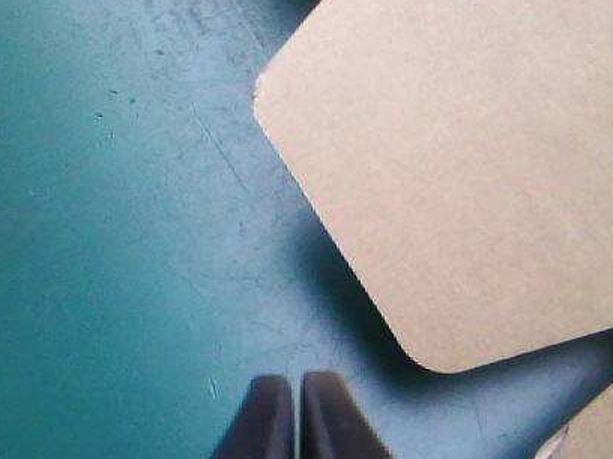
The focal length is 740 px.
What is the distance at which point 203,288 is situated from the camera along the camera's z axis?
0.318 meters

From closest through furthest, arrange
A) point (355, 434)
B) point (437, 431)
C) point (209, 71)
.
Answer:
1. point (355, 434)
2. point (437, 431)
3. point (209, 71)

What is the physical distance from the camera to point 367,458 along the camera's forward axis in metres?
0.089

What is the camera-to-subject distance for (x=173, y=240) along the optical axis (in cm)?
32.6

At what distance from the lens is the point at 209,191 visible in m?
0.334

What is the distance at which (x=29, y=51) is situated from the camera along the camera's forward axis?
36.3cm

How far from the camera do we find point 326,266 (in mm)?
320

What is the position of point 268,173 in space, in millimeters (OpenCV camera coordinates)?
(-17, -26, 337)

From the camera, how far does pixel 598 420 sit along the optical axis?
0.908ft

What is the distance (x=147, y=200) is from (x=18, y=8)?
128mm

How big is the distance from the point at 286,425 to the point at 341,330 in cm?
21.3

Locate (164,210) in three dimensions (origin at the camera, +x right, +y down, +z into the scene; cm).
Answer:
(-6.4, -0.8, 33.2)

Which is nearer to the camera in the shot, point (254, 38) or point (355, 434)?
point (355, 434)

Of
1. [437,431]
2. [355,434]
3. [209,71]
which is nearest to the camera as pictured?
[355,434]

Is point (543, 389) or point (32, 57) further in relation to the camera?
point (32, 57)

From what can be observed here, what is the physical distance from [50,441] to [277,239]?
124mm

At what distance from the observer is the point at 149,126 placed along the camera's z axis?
347 mm

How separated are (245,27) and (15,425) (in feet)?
0.686

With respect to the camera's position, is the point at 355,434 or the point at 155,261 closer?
the point at 355,434

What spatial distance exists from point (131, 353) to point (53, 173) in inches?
3.70

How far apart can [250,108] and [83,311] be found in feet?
0.393

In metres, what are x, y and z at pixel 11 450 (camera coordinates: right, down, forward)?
(-0.118, 0.089, 0.295)

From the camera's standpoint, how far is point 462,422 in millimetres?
295
